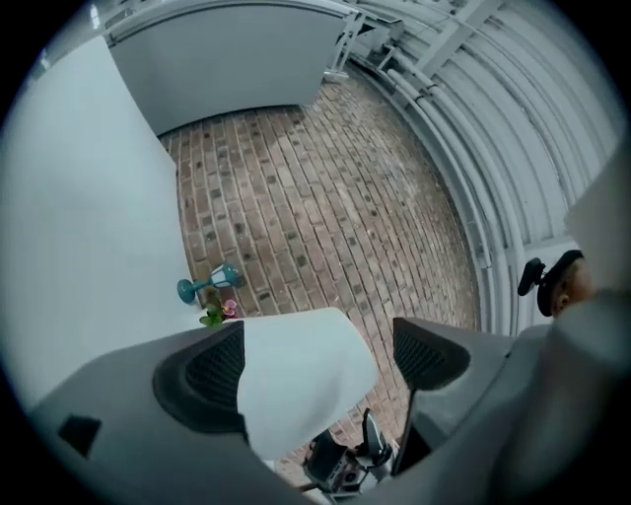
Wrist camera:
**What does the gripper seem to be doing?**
Moving with its jaws open, holding nothing visible

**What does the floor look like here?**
The floor has a brown brick pattern.

**Who's closer to the camera, the spot at (378, 180) or the spot at (246, 180)?**
the spot at (246, 180)

**What depth does the camera see the spot at (308, 224) at?**
22.6 in

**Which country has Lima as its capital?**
Peru

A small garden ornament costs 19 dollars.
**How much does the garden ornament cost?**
19 dollars

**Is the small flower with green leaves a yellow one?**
No, it's pink.

**Looking at this photo, what's the depth of the spot at (339, 298)?**
22.0 in

**How far back from the lens is the spot near (301, 380)?**
4.7 in

